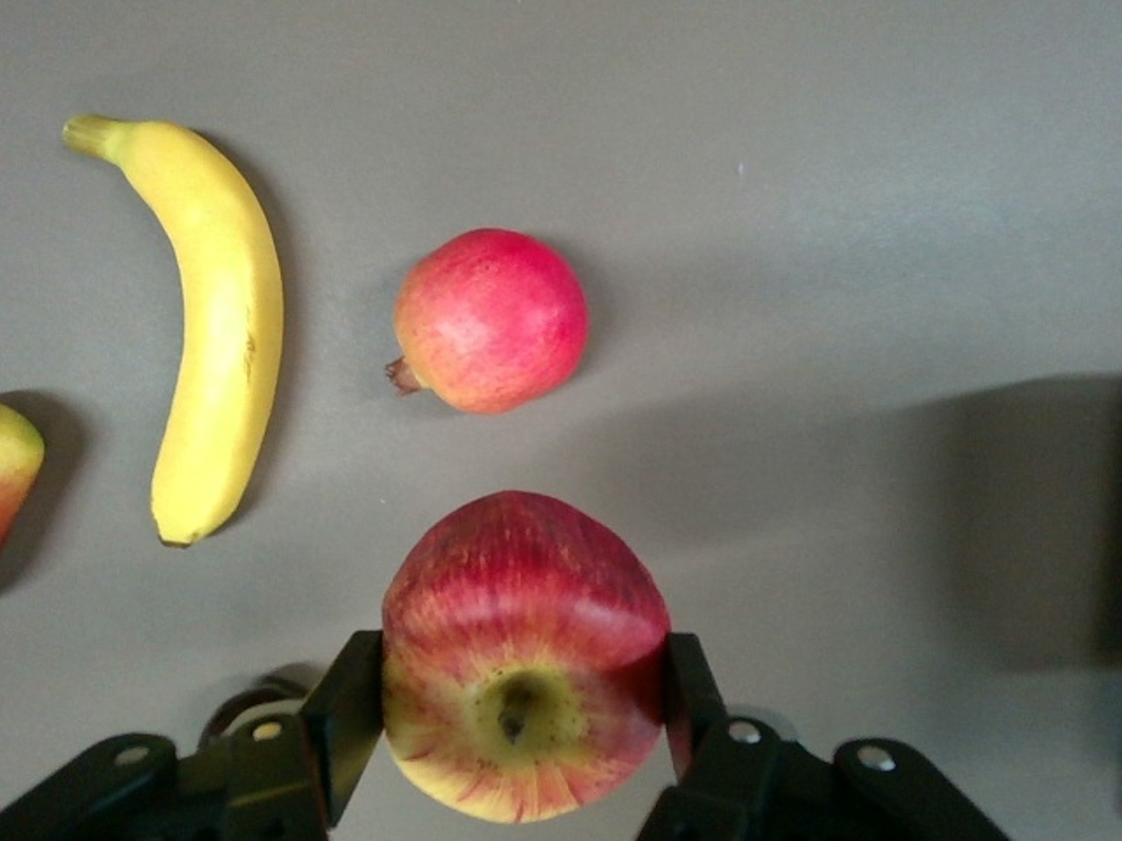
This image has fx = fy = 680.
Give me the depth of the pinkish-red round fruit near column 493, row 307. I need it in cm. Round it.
Approx. 25 cm
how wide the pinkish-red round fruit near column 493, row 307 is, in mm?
Approx. 75 mm
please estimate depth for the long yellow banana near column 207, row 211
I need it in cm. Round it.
Approx. 28 cm
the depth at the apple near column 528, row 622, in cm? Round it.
Approx. 14 cm
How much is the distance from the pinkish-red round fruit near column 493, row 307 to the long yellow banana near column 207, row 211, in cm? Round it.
Approx. 13 cm
